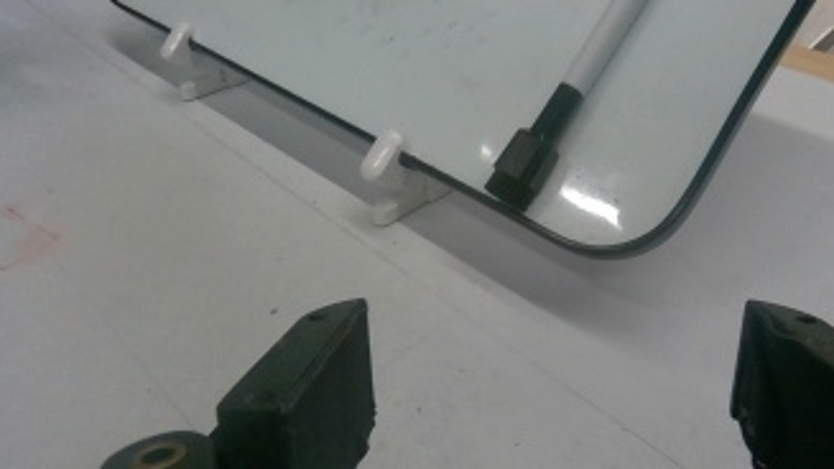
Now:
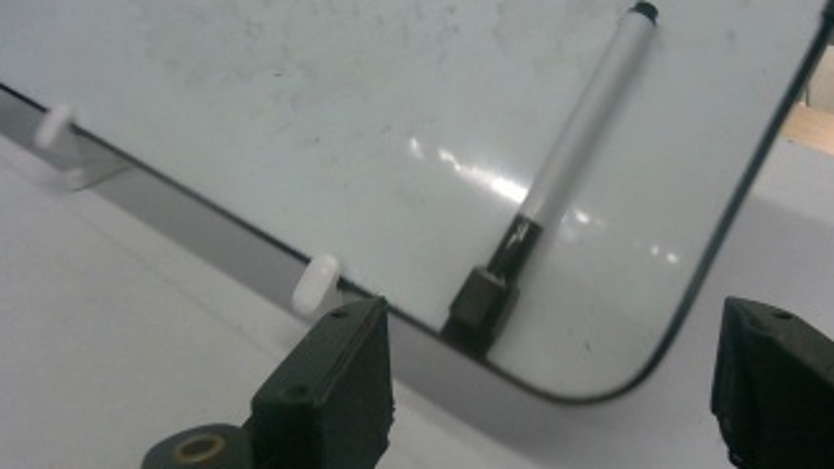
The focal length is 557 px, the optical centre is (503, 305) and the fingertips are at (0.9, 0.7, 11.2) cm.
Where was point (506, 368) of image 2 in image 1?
[541, 224]
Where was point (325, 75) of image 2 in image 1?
out of view
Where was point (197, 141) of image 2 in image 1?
[291, 46]
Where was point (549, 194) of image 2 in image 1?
[590, 66]
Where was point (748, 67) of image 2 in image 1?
out of view
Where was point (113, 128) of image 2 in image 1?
[222, 41]
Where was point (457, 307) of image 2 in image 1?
[501, 162]
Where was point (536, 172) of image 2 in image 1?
[579, 47]
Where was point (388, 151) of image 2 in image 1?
[453, 44]
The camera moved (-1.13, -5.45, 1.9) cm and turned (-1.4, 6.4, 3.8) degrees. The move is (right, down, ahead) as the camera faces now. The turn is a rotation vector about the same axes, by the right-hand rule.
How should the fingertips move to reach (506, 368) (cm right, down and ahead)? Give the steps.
Match in image 1: (541, 224)
Lens distortion: small
With the camera's turn undone = (541, 224) rotated by (1.4, -6.4, -3.8) degrees = (473, 210)
Parallax in y = 210 - 368 = -158 px
Pixels from centre = 210 - 305 = -95 px
Depth = (focal length * move down - pixels from centre * move ahead) / parallax = (557 * (-5.45) - (-95) * 1.9) / (-158) = (-3035.65 - (-180.5)) / (-158) = -2855.15 / (-158) = 18.1 cm
Right of the camera = (x - centre x) * depth / focal length = (506 - 503) * 18.1 / 557 = 0.1 cm
Down from the camera = (y - centre y) * depth / focal length = (368 - 305) * 18.1 / 557 = 2.0 cm
From the fingertips = (right, down, depth) - fingertips = (0.1, 2.0, 18.1) - (0.9, 0.7, 11.2) = (-0.8, 1.3, 6.9) cm
Would closing now pinch that exact spot? no
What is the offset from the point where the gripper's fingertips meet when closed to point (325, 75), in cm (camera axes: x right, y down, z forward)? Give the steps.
Match in image 1: out of view, so can't triangulate
Depth by eye ~ 21.3 cm
Right of the camera = (x - centre x) * depth / focal length = (325 - 503) * 21.3 / 557 = -6.8 cm
Down from the camera = (y - centre y) * depth / focal length = (75 - 305) * 21.3 / 557 = -8.8 cm
From the fingertips = (right, down, depth) - fingertips = (-6.8, -8.8, 21.3) - (0.9, 0.7, 11.2) = (-7.7, -9.5, 10.1) cm
Would closing now pinch that exact spot? no
